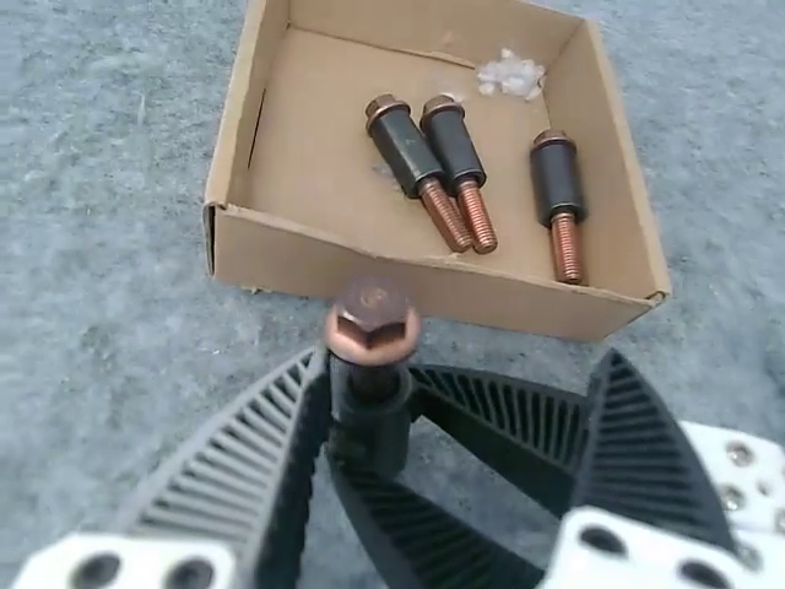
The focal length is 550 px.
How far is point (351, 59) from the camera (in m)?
0.268
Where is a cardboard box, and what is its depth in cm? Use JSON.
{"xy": [368, 264], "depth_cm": 17.3}
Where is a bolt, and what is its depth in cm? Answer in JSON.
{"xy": [373, 329], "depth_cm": 10.7}
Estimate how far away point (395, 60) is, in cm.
27.5
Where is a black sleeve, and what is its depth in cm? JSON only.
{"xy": [368, 423], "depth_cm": 12.4}
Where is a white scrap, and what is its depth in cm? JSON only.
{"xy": [509, 74], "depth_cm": 27.7}
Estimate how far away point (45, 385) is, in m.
0.164
